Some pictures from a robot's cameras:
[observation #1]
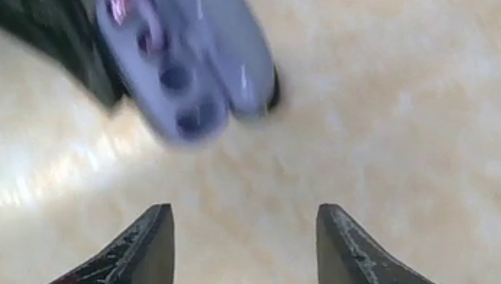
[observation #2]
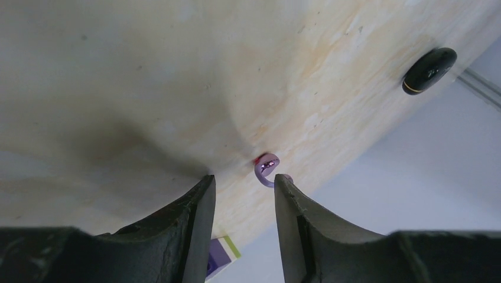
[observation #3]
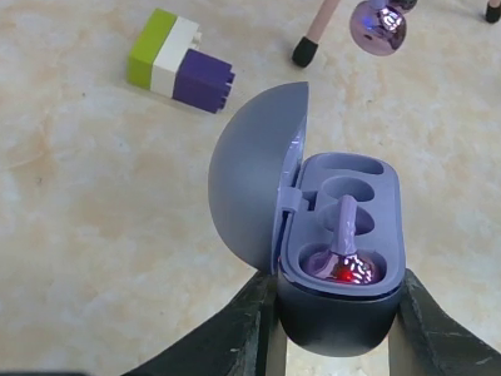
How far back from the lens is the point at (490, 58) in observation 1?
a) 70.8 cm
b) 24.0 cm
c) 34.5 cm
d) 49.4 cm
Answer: d
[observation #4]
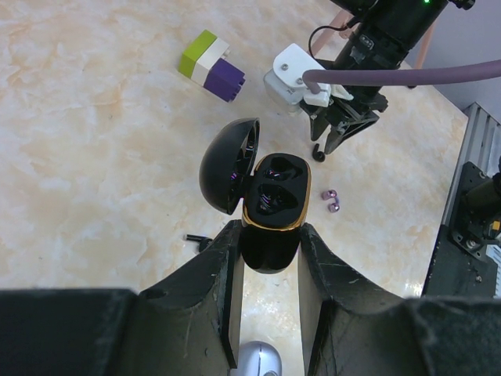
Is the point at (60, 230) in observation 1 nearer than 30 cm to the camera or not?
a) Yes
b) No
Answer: b
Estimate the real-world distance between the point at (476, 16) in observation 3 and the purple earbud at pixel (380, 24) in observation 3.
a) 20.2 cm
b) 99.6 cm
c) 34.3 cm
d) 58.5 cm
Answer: d
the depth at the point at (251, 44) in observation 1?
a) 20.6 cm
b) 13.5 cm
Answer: a
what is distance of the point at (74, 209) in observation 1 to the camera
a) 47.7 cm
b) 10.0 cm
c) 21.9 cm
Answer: a
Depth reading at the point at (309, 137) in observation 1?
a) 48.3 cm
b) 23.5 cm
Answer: a
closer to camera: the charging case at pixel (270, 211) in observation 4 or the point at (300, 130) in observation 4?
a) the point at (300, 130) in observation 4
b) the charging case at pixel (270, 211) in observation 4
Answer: b
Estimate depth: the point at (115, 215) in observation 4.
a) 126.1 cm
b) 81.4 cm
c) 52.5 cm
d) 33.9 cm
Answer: d
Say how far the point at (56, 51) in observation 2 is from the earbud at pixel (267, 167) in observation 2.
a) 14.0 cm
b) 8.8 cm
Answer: a
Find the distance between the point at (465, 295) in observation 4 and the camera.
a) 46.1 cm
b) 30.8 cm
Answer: a
